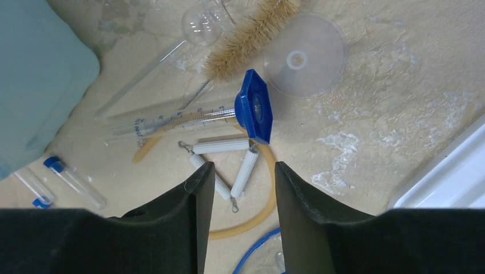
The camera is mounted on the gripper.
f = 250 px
the amber rubber tubing at pixel <225, 233> range from camera - 267 millimeters
sideways offset of the amber rubber tubing at pixel <225, 233> from fingertips - 22 millimeters to the left
